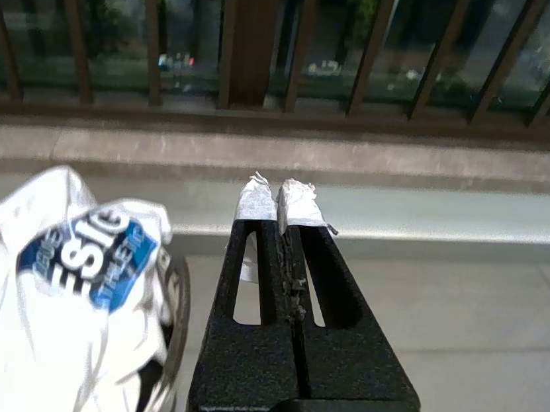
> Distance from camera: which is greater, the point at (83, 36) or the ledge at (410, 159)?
ledge at (410, 159)
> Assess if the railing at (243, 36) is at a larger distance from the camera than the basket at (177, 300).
yes
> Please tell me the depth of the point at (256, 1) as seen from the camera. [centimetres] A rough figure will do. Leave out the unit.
70
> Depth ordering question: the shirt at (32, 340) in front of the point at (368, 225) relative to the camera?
yes
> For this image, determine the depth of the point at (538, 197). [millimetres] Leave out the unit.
939
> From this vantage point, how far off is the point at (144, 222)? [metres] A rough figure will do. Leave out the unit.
0.52
